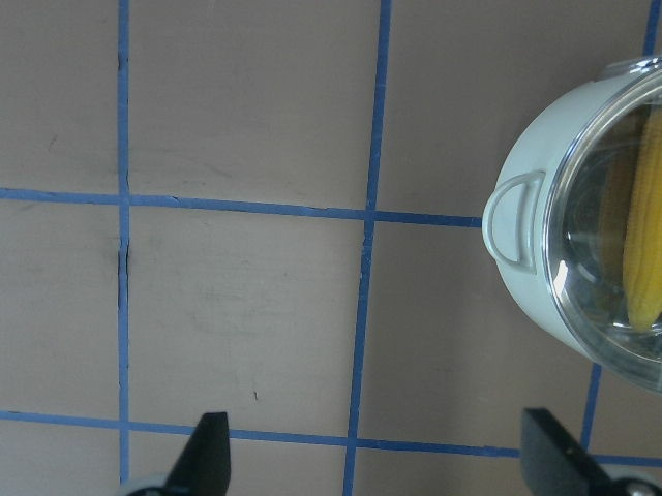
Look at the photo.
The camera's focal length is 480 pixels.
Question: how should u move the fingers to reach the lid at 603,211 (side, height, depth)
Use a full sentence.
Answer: Using the gripper's own axes, the move from the fingertips to the lid at 603,211 is 227 mm to the right, 63 mm up and 272 mm forward.

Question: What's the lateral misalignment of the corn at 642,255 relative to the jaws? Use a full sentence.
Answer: The lateral shift required before the jaws line up with the corn at 642,255 is 235 mm to the right.

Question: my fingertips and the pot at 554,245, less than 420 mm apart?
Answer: yes

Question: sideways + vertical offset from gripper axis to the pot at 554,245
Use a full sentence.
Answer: To line the gripper up with the pot at 554,245 in its own frame, it should move 139 mm to the right and 42 mm up.

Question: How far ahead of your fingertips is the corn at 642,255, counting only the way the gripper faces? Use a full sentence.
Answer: Ignoring sideways offset, the corn at 642,255 is ahead of the fingertips along the gripper's axis by 225 mm.

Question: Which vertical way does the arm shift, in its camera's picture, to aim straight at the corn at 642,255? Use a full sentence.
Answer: Aiming the end effector at the corn at 642,255 requires, in the camera image, a move up.

